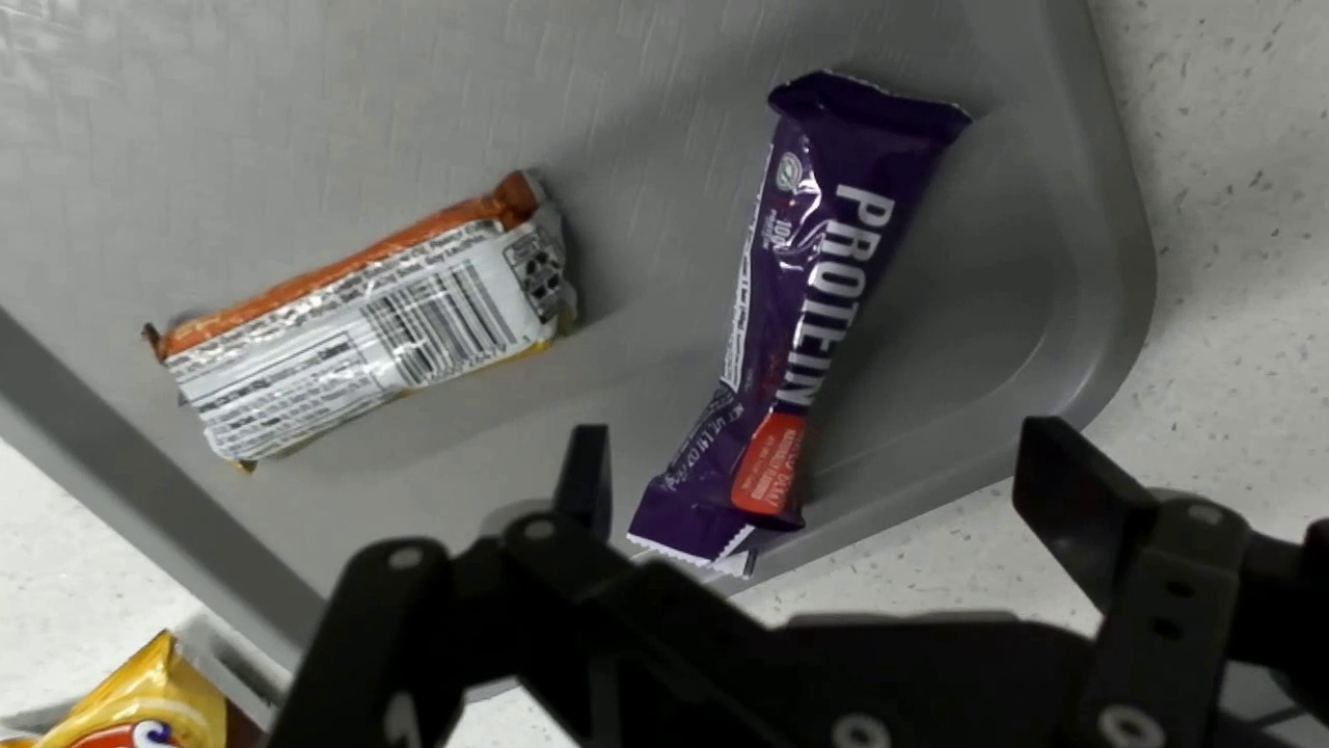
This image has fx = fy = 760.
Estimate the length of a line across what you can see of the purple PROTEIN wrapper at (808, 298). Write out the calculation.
Real size ~ 13.6 cm
Edges: (724, 558), (877, 87)
Size in pixels = sqrt((877 - 724)**2 + (558 - 87)**2) = 495 px
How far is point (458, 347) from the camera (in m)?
0.194
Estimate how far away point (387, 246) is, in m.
0.187
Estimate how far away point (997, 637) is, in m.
0.091
